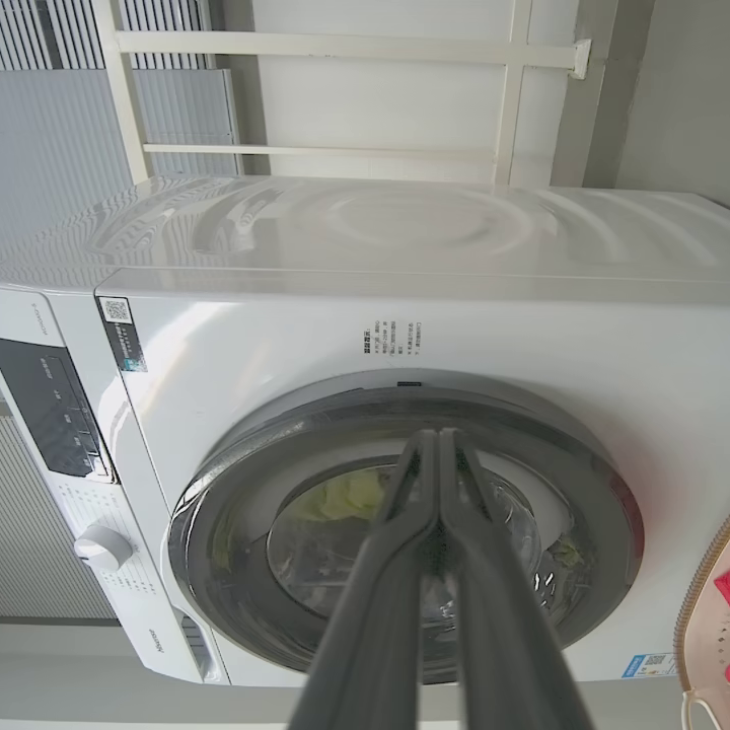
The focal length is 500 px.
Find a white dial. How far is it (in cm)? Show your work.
Location: (101, 545)
Endpoints: (84, 530), (120, 566)
Apparent span = √((120 − 84)² + (566 − 530)²) = 51 px
Actual span ≈ 5.1 cm
Distance from the camera = focal length × actual span ÷ apparent span = 500 × 5.1 ÷ 51 = 50.0 cm
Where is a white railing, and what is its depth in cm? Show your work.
Location: (511, 54)
Endpoints: (112, 91), (520, 91)
Apparent span = 520 − 112 = 408 px
Actual span ≈ 71.2 cm
Distance from the camera = focal length × actual span ÷ apparent span = 500 × 71.2 ÷ 408 = 87.3 cm
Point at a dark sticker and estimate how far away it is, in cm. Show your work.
Location: (115, 307)
Endpoints: (111, 297), (133, 371)
Apparent span = √((133 − 111)² + (371 − 297)²) = 77 px
Actual span ≈ 5.9 cm
Distance from the camera = focal length × actual span ÷ apparent span = 500 × 5.9 ÷ 77 = 38.3 cm
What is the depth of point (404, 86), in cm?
94.6
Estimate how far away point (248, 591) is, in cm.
49.3
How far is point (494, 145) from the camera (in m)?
1.010
